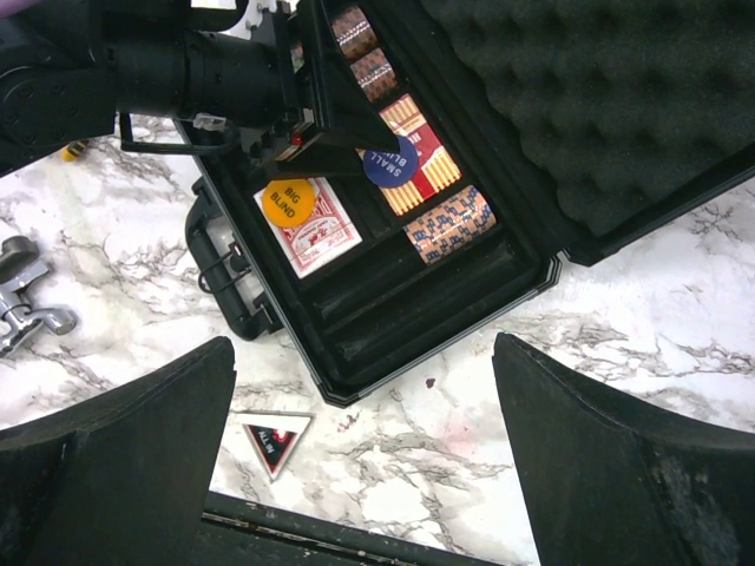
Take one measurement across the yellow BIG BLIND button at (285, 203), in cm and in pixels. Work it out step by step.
Real span ≈ 4.7 cm
Edge pixels: (263, 203), (314, 203)
Span in the image = 314 - 263 = 51 px
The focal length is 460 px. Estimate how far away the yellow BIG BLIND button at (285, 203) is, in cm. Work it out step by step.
Depth = focal length * real span / span in the image = 460 * 4.7 / 51 = 42.4 cm
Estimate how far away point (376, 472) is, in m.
0.412
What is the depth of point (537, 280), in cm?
36.1
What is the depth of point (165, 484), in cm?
10.0
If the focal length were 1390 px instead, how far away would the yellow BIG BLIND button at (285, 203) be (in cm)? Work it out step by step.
Depth = focal length * real span / span in the image = 1390 * 4.7 / 51 = 128.1 cm
